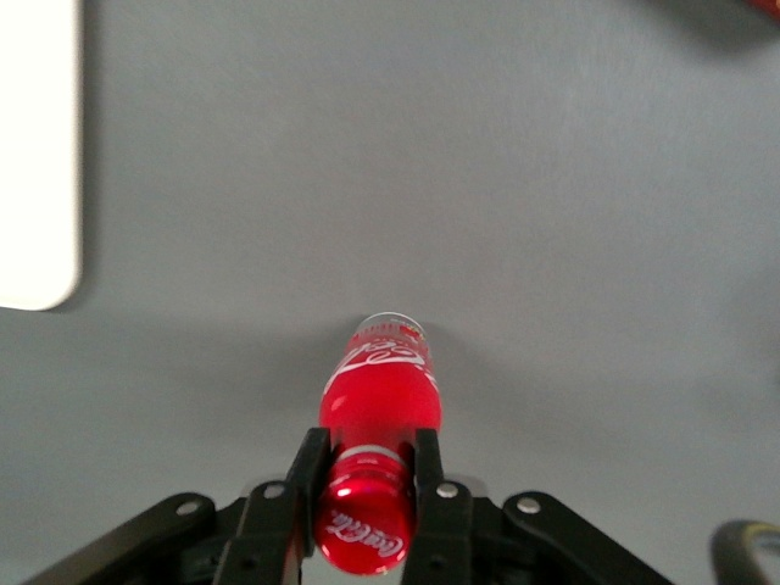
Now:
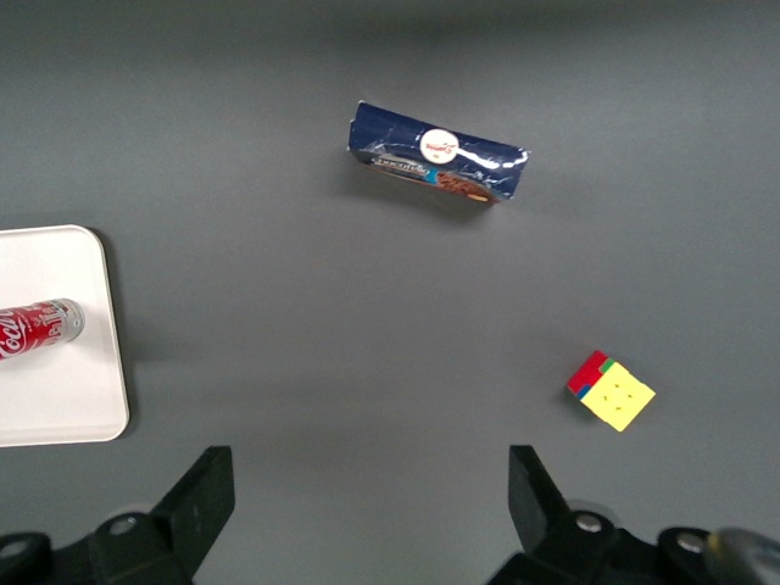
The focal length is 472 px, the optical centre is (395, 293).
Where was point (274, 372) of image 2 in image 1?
[354, 245]
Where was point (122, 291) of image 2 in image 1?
[112, 45]
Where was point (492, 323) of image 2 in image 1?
[729, 238]
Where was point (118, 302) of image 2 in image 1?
[102, 64]
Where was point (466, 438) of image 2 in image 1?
[632, 412]
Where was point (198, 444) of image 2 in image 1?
[196, 341]
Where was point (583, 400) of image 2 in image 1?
out of view
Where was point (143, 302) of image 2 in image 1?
[147, 74]
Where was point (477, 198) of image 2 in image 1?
out of view
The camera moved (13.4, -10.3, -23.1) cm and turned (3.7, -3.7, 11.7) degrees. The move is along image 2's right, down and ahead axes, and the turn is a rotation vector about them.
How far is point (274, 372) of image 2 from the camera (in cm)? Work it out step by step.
Same point in image 1: (354, 245)
Lens distortion: small
Without the rotation = (354, 245) rotated by (-3.7, 3.7, -11.7) degrees = (379, 282)
Shift in x = 379 - 274 = 105 px
Pixels from centre = 379 - 395 = -16 px
Depth = (focal length * move right - pixels from centre * move ahead) / shift = (472 * 13.4 - (-16) * (-23.1)) / 105 = (6324.8 - 369.6) / 105 = 5955.2 / 105 = 56.7 cm
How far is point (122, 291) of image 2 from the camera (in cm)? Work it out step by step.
Same point in image 1: (112, 45)
Lens distortion: small
Without the rotation = (112, 45) rotated by (-3.7, 3.7, -11.7) degrees = (121, 146)
Shift in y = 146 - 291 = -145 px
Pixels from centre = 146 - 293 = -147 px
Depth = (focal length * move down - pixels from centre * move ahead) / shift = (472 * (-10.3) - (-147) * (-23.1)) / (-145) = (-4861.6 - 3395.7) / (-145) = -8257.3 / (-145) = 56.9 cm
